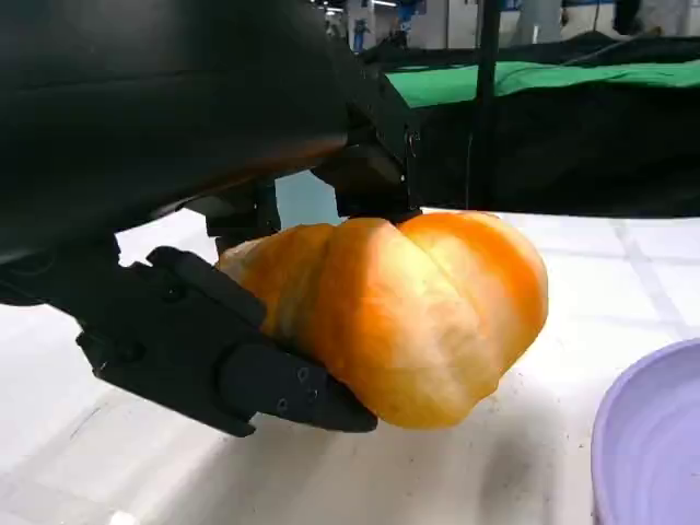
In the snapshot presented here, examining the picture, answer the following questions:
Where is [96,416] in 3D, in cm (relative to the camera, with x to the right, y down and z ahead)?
(-12.1, 7.1, 19.9)

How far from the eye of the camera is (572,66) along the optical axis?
0.675 metres

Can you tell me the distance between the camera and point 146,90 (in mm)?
60

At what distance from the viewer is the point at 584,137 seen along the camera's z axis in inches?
22.11

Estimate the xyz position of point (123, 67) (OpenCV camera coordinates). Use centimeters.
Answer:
(-3.2, -2.7, 5.8)

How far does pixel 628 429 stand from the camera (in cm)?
15.1

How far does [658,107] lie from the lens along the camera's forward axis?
0.541 m

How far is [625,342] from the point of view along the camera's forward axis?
0.732ft

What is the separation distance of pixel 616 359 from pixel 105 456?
0.238 meters

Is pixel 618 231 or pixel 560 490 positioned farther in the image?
pixel 618 231

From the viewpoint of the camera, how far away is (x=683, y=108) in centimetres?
53.5

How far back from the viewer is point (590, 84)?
0.546 metres

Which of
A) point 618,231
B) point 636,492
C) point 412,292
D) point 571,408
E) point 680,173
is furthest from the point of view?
point 680,173

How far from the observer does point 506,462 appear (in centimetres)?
16.4

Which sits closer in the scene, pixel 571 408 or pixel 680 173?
pixel 571 408

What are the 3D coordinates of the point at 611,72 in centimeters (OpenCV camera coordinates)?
(34.9, -26.2, 58.1)

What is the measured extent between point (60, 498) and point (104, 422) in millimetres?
38

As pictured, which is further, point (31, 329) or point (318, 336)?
point (31, 329)

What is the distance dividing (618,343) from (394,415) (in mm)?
170

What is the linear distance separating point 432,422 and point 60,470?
159mm

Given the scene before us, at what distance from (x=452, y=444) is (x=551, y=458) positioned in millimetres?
37

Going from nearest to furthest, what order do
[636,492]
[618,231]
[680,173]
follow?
[636,492] < [618,231] < [680,173]

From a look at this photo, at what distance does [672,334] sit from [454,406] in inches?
7.39
